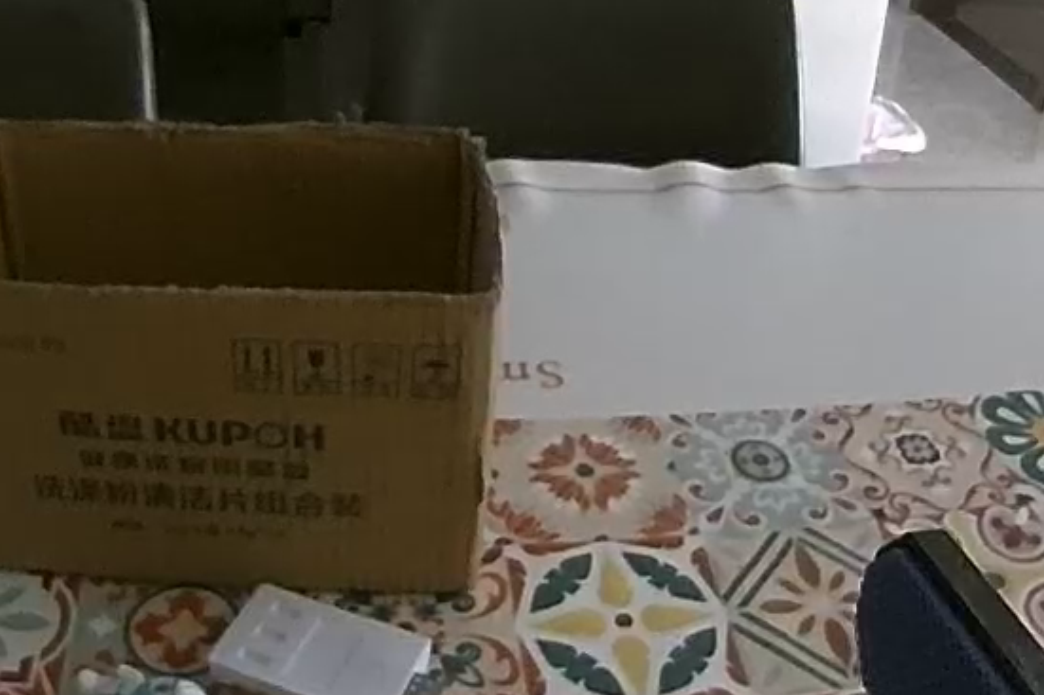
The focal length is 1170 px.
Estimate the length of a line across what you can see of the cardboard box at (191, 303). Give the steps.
Real size ~ 20.5 cm
Endpoints: (186, 577), (195, 125)
Size in the image = sqrt((195 - 186)**2 + (577 - 125)**2) = 452 px
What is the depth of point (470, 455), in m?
0.435
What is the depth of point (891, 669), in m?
0.097
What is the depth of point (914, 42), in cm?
339.9
